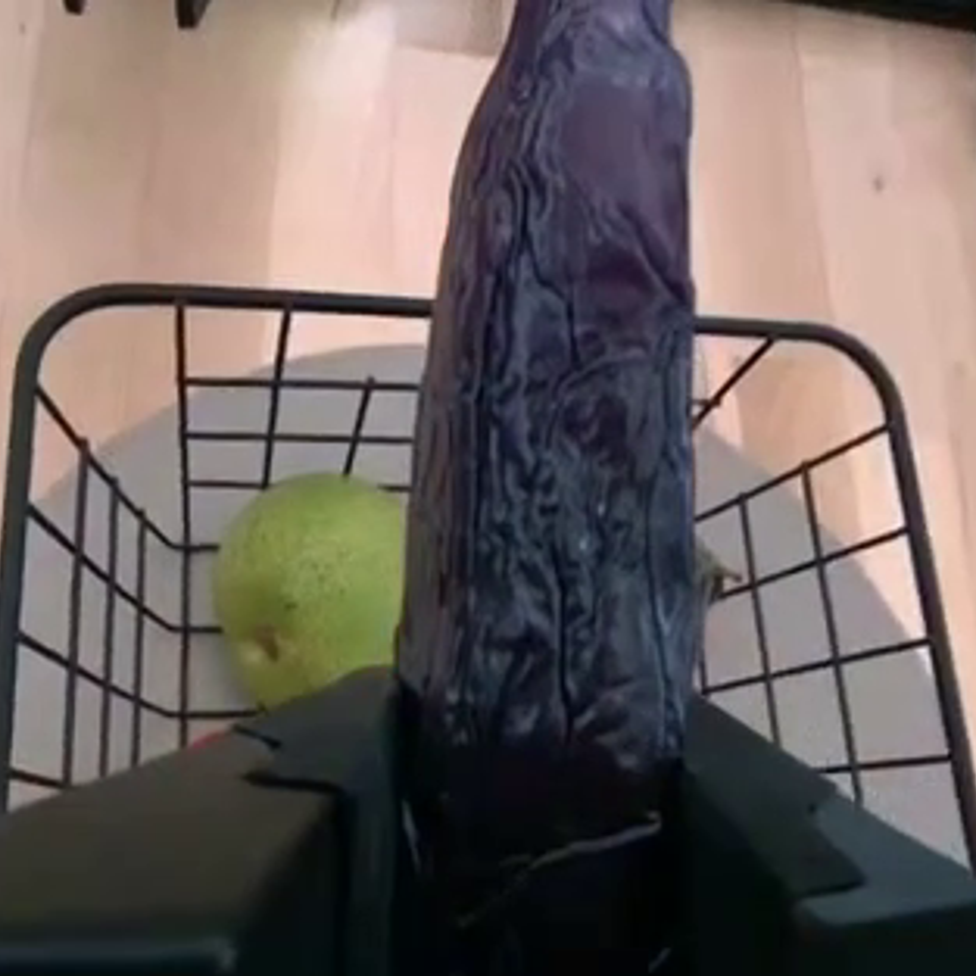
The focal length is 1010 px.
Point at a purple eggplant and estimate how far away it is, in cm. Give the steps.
Location: (562, 372)
Opposite edges: (406, 561), (693, 561)
Apparent size = 693 - 406 = 287 px
Physical size ≈ 2.6 cm
Distance from the camera = focal length * physical size / apparent size = 1010 * 2.6 / 287 = 9.1 cm
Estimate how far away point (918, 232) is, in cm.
44.1
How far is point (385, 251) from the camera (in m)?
0.39
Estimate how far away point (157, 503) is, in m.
0.35
